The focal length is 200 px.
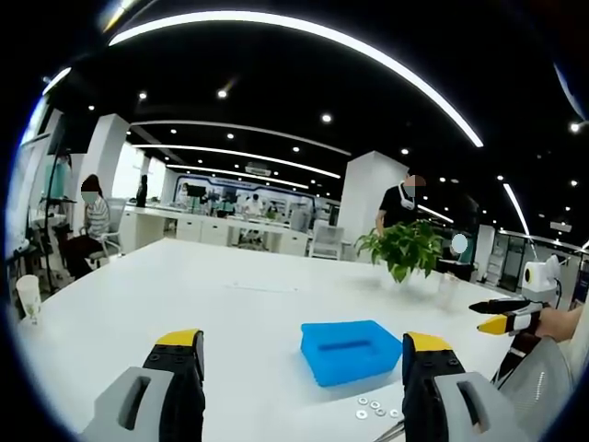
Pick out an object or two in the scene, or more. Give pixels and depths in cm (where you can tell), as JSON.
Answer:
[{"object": "counter", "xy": [231, 314], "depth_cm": 40.0}, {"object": "container", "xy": [354, 350], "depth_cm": 34.0}, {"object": "washers", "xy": [373, 405]}]

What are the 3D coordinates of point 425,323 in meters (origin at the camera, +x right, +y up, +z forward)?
(0.370, -0.259, 0.480)

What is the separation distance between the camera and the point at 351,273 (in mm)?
998

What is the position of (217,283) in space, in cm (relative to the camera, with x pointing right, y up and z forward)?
(-27.7, -13.5, 55.4)

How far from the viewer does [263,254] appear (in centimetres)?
108.2

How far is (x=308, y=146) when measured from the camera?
13.603 ft

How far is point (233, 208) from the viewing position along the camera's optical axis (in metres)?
5.237

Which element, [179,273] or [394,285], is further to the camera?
[394,285]

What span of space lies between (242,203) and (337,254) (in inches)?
132.59

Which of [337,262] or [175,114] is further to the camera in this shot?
[175,114]

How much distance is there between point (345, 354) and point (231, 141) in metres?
4.953

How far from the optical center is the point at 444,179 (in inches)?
127.08

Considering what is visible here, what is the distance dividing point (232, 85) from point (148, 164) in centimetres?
457.6

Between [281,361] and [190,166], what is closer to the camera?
[281,361]

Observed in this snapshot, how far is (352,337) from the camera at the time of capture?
36.2 centimetres

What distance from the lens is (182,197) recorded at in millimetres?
4961

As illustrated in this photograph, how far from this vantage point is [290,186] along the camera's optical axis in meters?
5.427

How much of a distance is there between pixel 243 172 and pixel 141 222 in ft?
11.625
